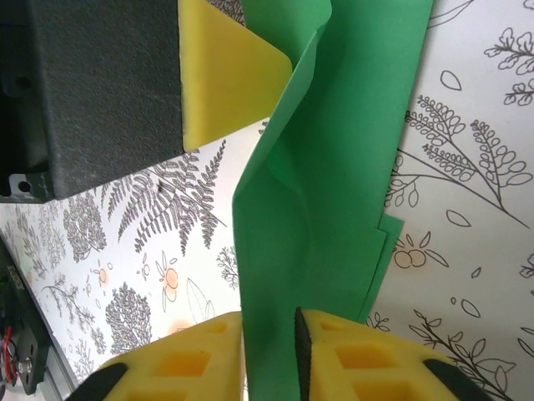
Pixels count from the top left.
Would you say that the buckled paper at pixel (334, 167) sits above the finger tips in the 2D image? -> yes
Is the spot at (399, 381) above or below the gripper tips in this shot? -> below
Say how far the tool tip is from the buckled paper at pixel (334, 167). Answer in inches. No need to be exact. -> 2
